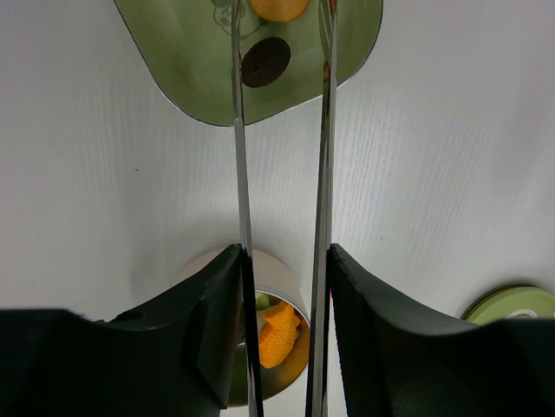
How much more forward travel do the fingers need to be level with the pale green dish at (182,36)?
For the fingertips to be even with the pale green dish at (182,36), the arm must advance 13.7 cm.
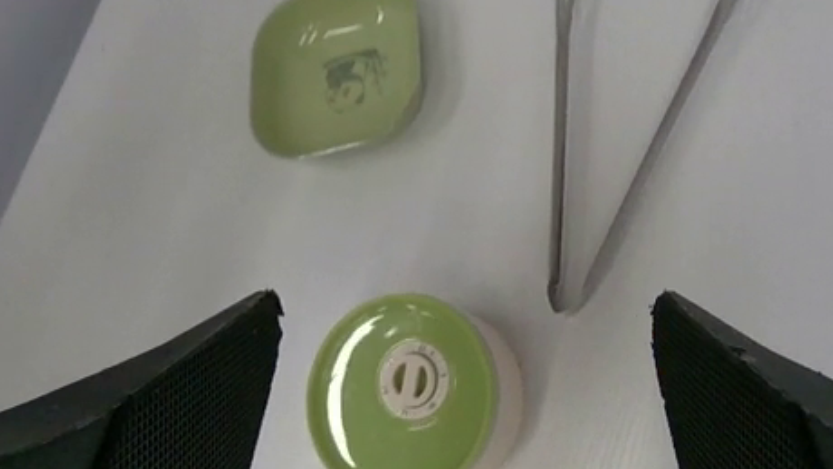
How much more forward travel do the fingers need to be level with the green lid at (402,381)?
For the fingertips to be even with the green lid at (402,381), the arm must advance 10.3 cm.
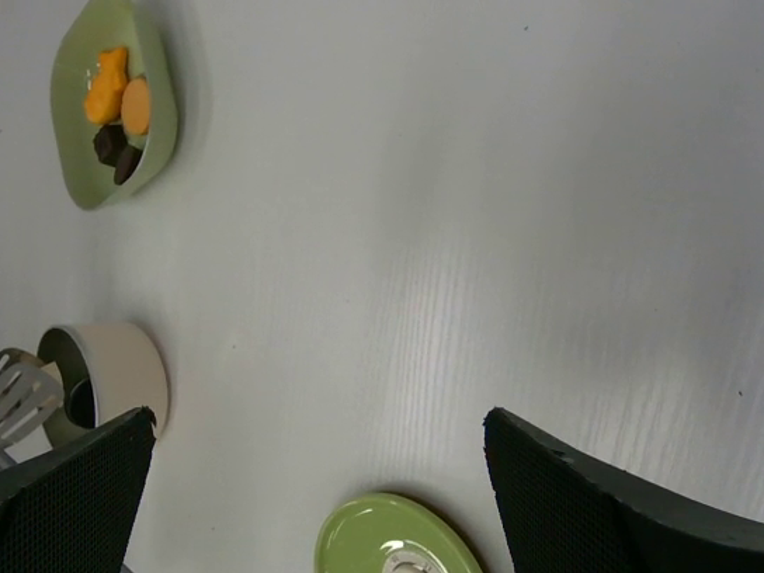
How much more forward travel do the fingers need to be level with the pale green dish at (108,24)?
For the fingertips to be even with the pale green dish at (108,24), the arm must advance 37.8 cm.
